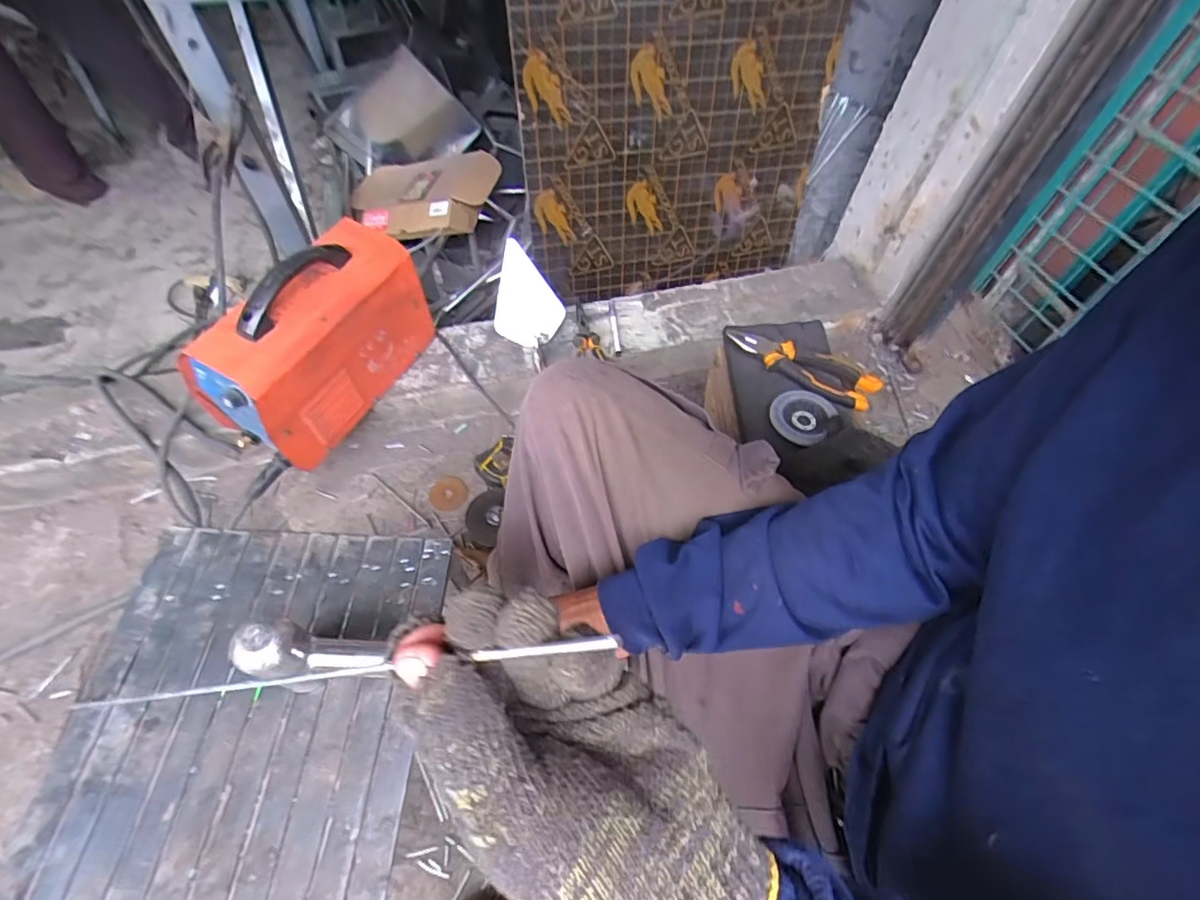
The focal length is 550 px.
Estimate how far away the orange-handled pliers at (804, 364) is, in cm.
69.5
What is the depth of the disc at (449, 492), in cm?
94.0
